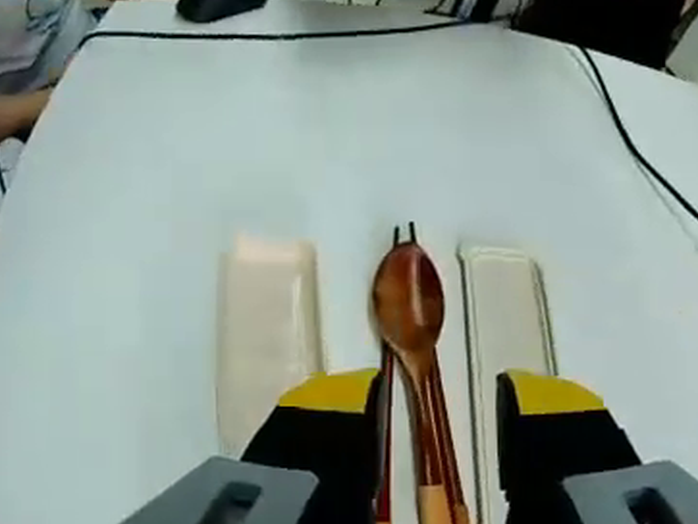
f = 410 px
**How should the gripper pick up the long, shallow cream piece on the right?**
Close the jaws gently across its narrow width, keeping clear of the utensils beside it.

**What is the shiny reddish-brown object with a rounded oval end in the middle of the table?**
A wooden spoon

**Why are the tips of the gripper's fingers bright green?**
They aren't green; the tips of the gripper's fingers are yellow on top.

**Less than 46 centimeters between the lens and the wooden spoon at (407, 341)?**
yes

